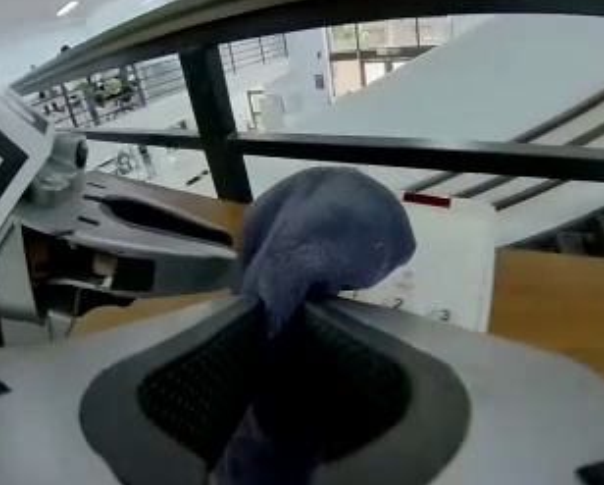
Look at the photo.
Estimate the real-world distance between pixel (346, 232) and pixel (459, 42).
201.1 cm
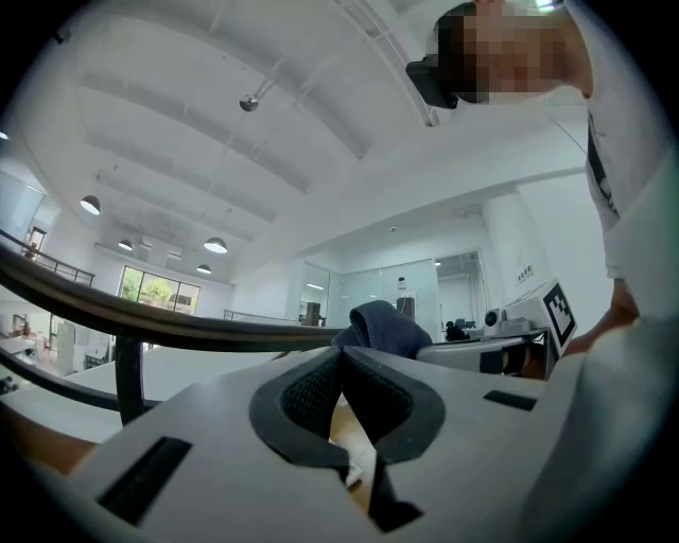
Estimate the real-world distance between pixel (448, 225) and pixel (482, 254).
108.8 cm
